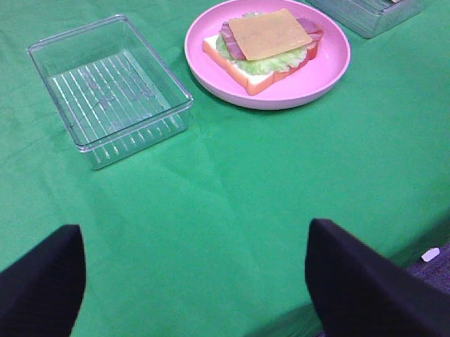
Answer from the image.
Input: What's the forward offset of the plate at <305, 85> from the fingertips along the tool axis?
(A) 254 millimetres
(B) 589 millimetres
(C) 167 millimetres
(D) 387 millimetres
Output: D
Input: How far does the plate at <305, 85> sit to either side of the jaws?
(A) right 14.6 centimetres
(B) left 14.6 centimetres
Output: A
